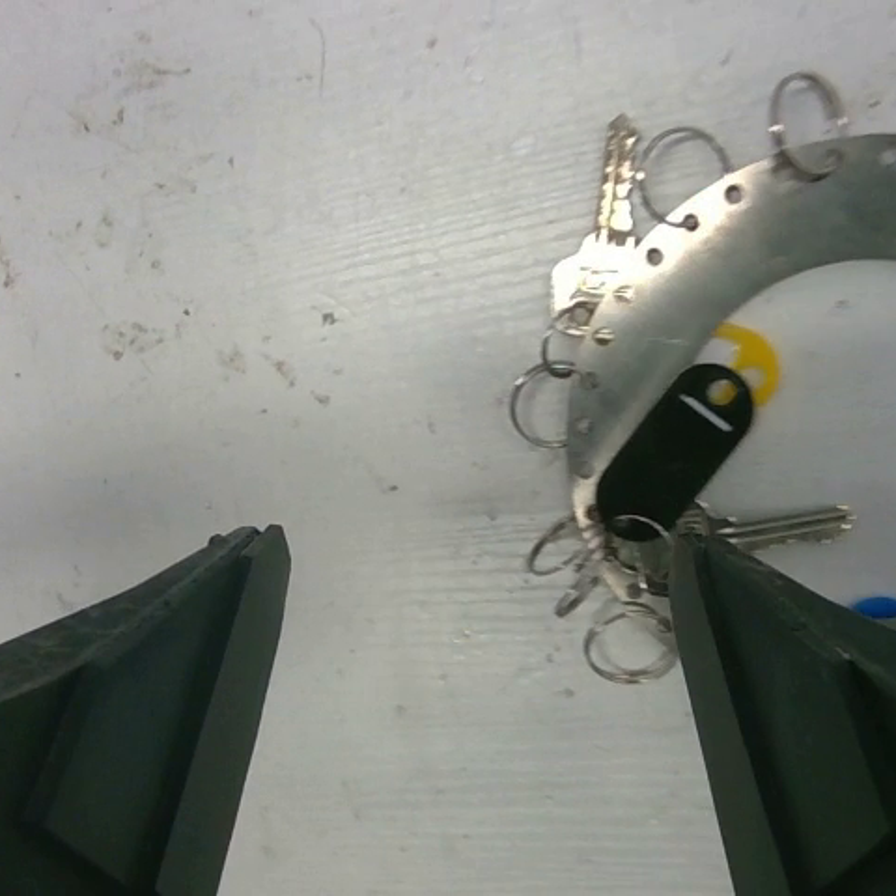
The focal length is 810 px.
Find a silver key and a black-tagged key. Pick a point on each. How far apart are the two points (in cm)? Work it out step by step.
Silver key: pixel (588, 271), depth ~ 20.4 cm
Black-tagged key: pixel (693, 428), depth ~ 19.8 cm
Gap in the image plane ~ 4.7 cm
Depth gap = 20.4 - 19.8 = 0.6 cm
Total distance = sqrt(gap in the image plane**2 + depth gap**2) = sqrt(4.7**2 + 0.6**2) = 4.7 cm
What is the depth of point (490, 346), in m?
0.21
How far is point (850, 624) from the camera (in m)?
0.10
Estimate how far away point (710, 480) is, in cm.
20.1
